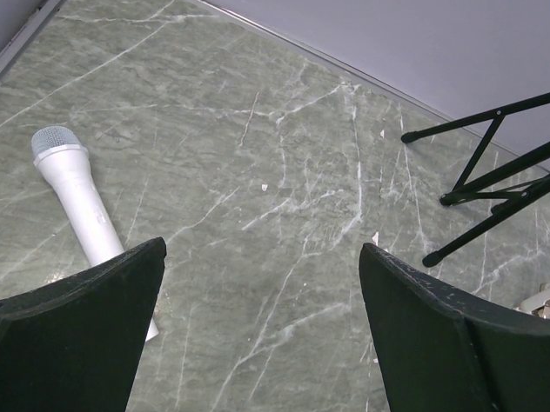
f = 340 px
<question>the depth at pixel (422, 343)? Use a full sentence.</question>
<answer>Pixel (422, 343) is at a depth of 3.4 inches.</answer>
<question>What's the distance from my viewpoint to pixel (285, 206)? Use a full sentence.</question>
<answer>The camera is separated from pixel (285, 206) by 17.8 inches.</answer>
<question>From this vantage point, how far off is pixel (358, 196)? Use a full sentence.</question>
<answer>The camera's distance to pixel (358, 196) comes out to 19.9 inches.</answer>
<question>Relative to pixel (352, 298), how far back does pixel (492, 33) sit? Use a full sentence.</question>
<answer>Behind pixel (352, 298), at a greater camera distance, sits pixel (492, 33), by 4.0 inches.</answer>
